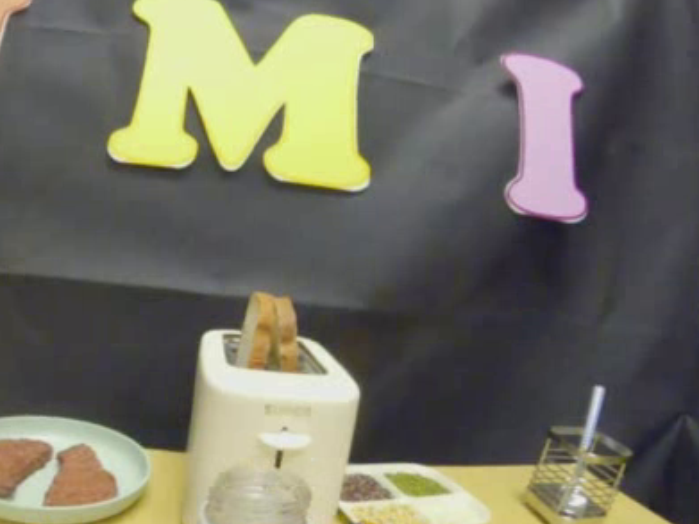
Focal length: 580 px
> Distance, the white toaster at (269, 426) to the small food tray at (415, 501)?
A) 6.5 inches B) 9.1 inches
B
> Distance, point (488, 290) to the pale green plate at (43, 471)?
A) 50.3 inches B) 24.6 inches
B
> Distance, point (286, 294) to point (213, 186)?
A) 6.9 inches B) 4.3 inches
A
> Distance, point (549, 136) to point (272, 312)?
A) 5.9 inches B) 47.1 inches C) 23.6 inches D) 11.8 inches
C
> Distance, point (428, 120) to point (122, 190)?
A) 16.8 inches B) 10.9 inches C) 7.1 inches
A
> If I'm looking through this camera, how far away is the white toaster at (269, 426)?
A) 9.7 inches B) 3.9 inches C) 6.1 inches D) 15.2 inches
D
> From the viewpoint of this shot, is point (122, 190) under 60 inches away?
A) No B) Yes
B
